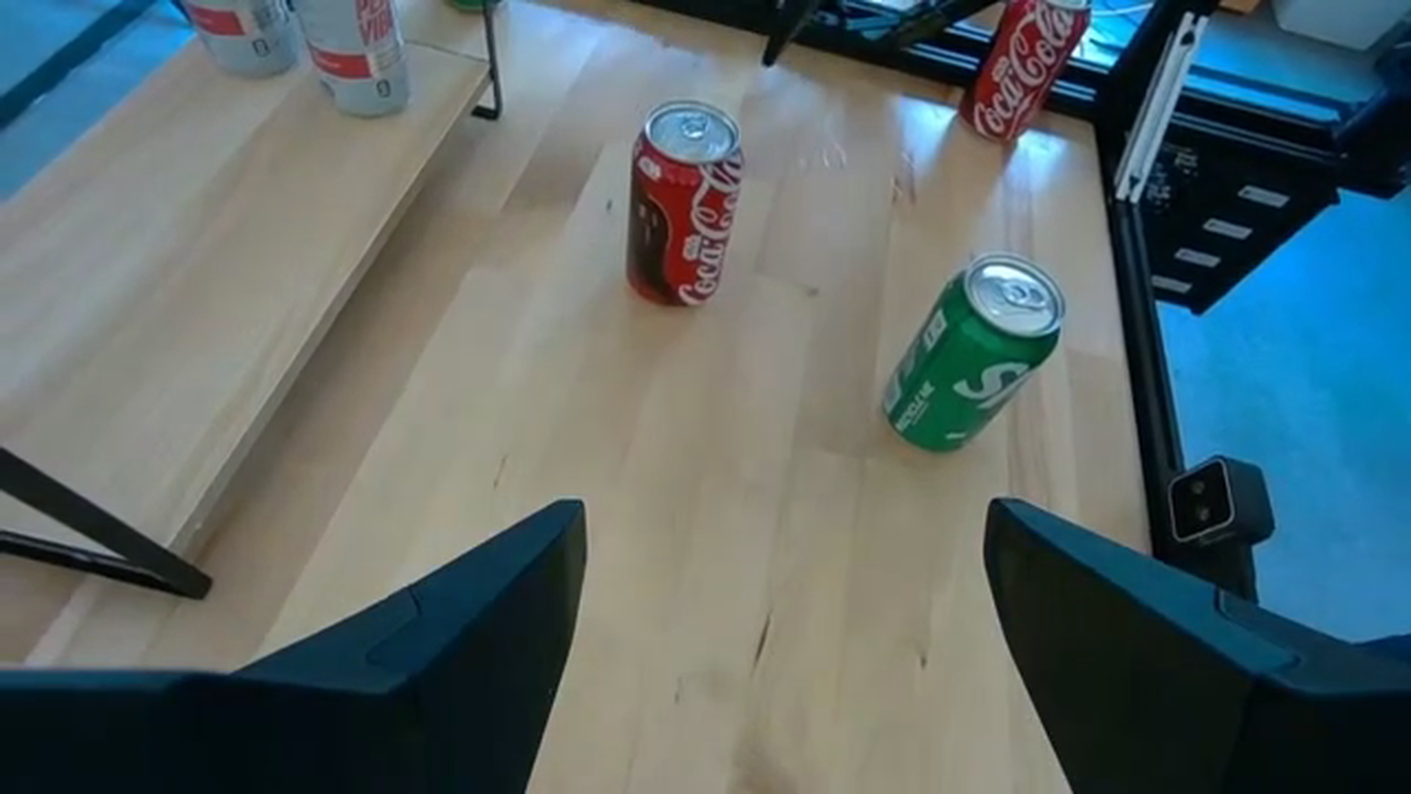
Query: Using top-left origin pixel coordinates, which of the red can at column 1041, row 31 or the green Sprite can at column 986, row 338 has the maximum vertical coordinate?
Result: The green Sprite can.
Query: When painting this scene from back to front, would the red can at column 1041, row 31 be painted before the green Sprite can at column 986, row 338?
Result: Yes.
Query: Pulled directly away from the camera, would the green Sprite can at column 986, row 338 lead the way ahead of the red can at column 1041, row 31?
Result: No.
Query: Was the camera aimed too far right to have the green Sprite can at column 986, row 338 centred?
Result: No.
